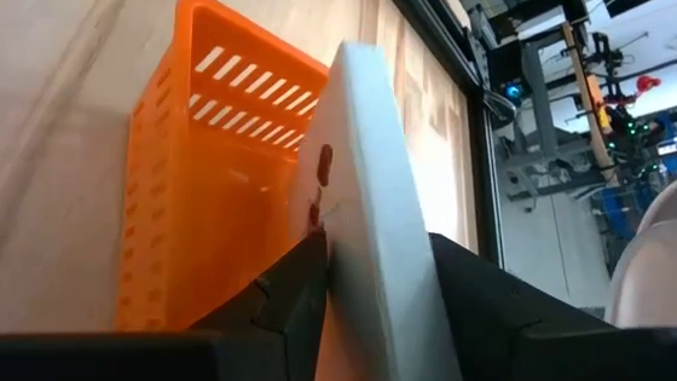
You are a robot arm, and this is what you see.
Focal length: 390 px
farther from camera: the white box at x=376, y=200 or point x=538, y=67?
point x=538, y=67
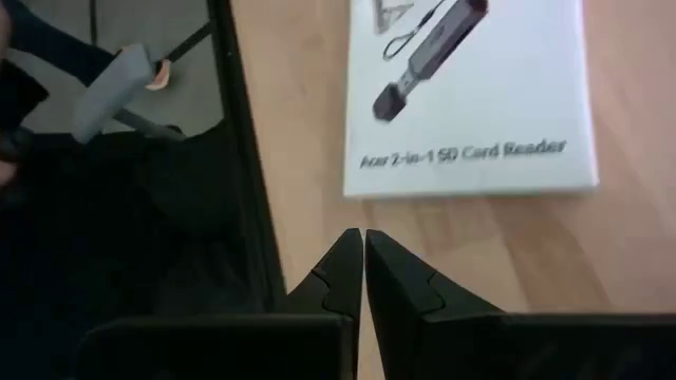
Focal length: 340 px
farther from camera: point x=268, y=128 or point x=555, y=243?
point x=268, y=128
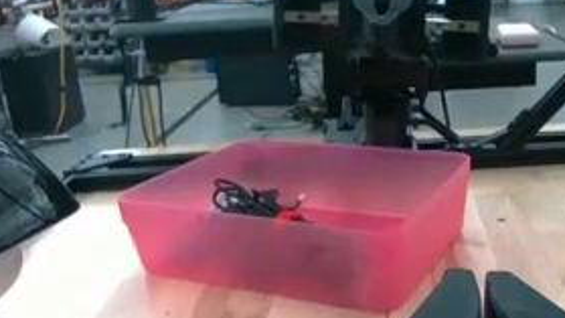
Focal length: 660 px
farther from camera: point x=96, y=112 or point x=393, y=11?
point x=96, y=112
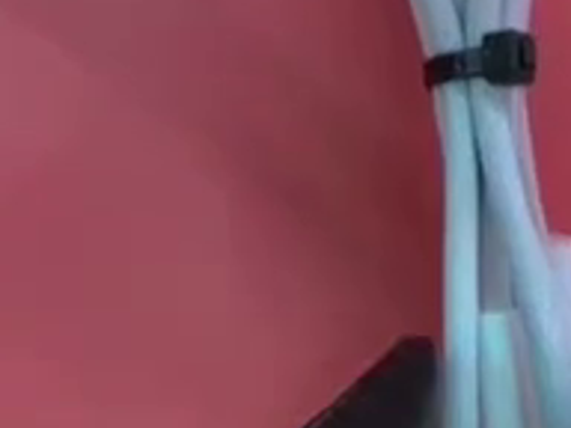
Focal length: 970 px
farther from camera: point x=468, y=343 or point x=266, y=328?
point x=266, y=328
